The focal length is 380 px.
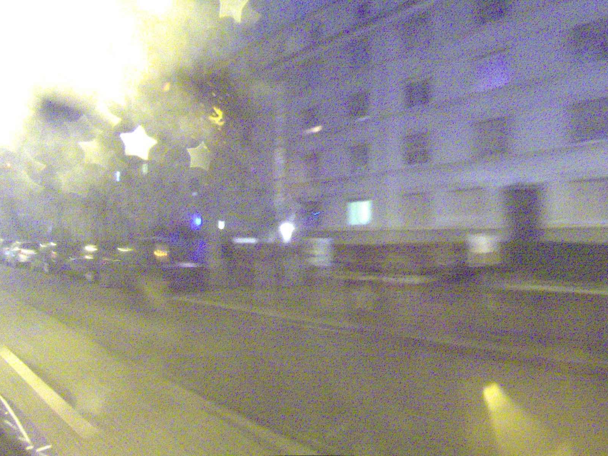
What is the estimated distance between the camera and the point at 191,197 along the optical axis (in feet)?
114

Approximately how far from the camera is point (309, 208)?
24.7 metres

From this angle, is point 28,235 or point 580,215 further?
point 28,235

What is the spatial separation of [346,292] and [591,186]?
11203mm

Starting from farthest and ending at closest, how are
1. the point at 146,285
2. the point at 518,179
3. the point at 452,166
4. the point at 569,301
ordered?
the point at 452,166 > the point at 518,179 > the point at 146,285 > the point at 569,301

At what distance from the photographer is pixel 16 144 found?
152 feet

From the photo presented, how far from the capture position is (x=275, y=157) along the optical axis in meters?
27.8

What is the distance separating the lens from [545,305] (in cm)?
772

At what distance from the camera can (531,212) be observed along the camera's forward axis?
16.0 meters

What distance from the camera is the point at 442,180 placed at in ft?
60.2

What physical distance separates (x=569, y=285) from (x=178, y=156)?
111ft

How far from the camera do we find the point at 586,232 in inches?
565

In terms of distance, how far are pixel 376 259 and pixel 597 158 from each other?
9.68 meters

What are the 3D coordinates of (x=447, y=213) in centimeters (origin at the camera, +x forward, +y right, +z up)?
(1815, 696, 68)

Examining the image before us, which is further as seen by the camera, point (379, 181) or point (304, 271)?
point (379, 181)

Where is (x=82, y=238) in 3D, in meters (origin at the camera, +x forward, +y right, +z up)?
(53.65, -30.86, -1.40)

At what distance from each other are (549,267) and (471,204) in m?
8.69

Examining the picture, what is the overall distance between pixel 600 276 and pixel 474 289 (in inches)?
111

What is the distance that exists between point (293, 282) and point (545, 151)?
1164 centimetres

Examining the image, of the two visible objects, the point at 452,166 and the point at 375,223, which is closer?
the point at 452,166

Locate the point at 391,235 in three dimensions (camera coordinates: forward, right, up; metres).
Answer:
(20.17, 4.66, -0.36)

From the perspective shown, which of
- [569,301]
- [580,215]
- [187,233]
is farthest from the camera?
[187,233]

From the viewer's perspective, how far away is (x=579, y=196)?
14.7 metres
